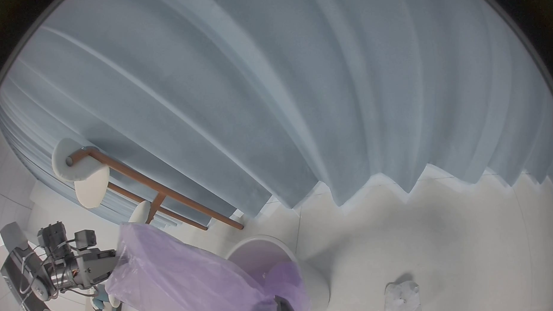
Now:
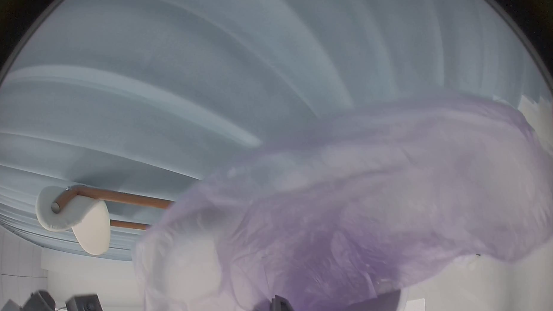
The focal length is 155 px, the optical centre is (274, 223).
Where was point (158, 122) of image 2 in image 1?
[168, 121]
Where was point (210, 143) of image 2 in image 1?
[206, 150]
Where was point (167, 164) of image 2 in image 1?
[166, 157]
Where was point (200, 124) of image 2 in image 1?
[201, 132]
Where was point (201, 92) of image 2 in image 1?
[201, 114]
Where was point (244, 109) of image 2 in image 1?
[233, 135]
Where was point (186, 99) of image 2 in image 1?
[188, 116]
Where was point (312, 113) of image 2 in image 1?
[295, 150]
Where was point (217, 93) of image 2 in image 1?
[214, 117]
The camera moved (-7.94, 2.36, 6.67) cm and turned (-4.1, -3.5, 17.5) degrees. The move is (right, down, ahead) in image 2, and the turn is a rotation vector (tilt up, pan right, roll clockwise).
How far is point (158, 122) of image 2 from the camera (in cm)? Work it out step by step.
Same point in image 1: (168, 121)
Lens distortion: too large to triangulate
Depth by eye: about 25.9 cm
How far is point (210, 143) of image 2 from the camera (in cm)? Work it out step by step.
Same point in image 1: (206, 150)
Lens distortion: too large to triangulate
Depth by eye: about 35.7 cm
